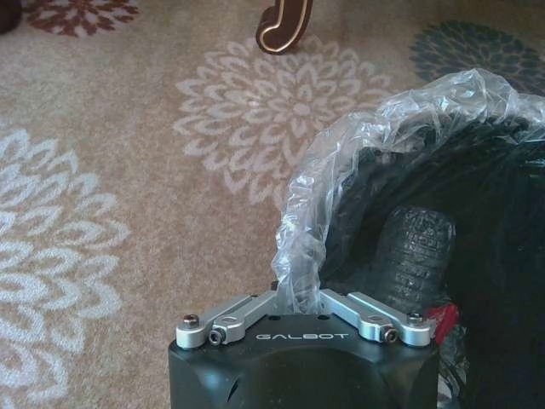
**Work out how far the bin liner at (x=341, y=170) is from the camera's viewpoint.
A. 24 cm
B. 51 cm
C. 17 cm
D. 35 cm**
C

**How far is the bin liner at (x=341, y=170) away from the point at (x=88, y=80)?
A. 33 cm
B. 60 cm**
B

**How far away does the point at (x=90, y=147) sit from the point where this was shot?
A. 111 cm
B. 53 cm**
B

